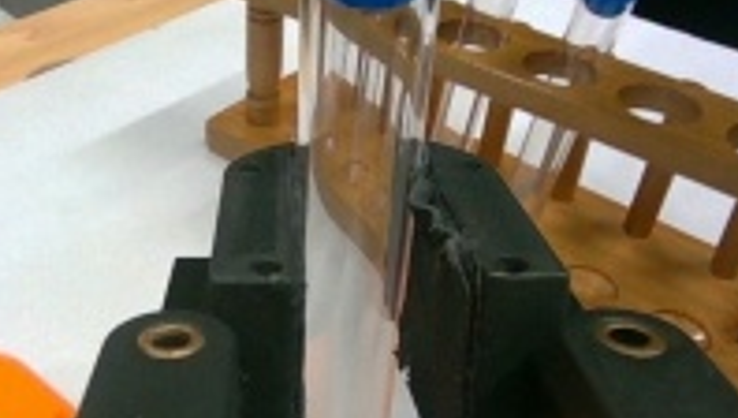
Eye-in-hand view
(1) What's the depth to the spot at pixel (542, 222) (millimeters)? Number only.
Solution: 303
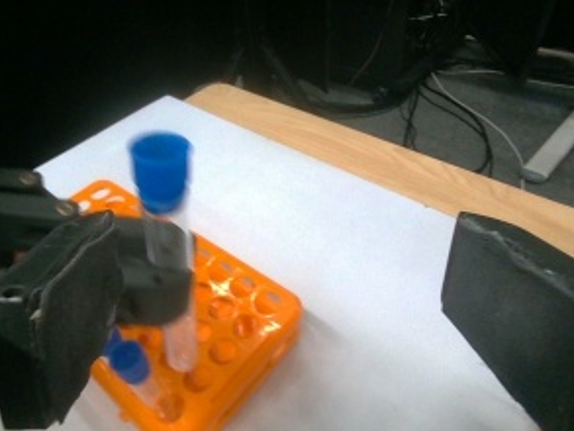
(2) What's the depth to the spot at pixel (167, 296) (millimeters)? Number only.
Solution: 130
